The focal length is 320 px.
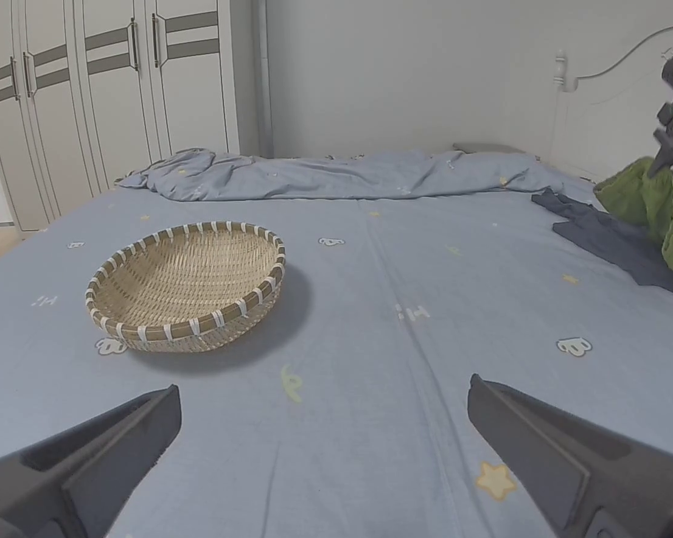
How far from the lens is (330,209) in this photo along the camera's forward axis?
78.6 centimetres

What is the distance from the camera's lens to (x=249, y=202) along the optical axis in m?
0.838

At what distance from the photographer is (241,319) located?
335mm

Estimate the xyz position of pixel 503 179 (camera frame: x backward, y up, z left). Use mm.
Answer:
(-959, 287, -562)

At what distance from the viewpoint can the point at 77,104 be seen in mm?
1106

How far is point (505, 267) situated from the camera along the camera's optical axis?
541mm

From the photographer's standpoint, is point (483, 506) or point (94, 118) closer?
point (483, 506)

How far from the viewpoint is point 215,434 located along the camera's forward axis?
0.270 metres

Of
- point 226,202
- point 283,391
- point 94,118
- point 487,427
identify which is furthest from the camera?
point 94,118

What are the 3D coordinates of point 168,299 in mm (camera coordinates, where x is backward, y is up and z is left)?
(-442, -50, 252)

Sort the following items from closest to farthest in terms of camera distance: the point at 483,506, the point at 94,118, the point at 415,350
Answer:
the point at 483,506 < the point at 415,350 < the point at 94,118

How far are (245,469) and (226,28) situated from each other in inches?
57.15

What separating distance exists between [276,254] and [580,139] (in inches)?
57.58

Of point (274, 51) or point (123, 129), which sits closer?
point (123, 129)

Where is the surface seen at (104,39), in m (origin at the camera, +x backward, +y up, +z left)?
(-0.973, 1.003, 1.041)

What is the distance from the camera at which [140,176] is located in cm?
99.1

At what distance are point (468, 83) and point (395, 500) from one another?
2091 millimetres

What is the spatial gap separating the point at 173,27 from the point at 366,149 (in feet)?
4.078

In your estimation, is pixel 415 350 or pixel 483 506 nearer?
pixel 483 506

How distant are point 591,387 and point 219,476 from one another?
0.399 metres

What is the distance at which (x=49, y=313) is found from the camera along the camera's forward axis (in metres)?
0.395

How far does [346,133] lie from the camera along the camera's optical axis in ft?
5.850

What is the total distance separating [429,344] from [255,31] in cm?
183.6
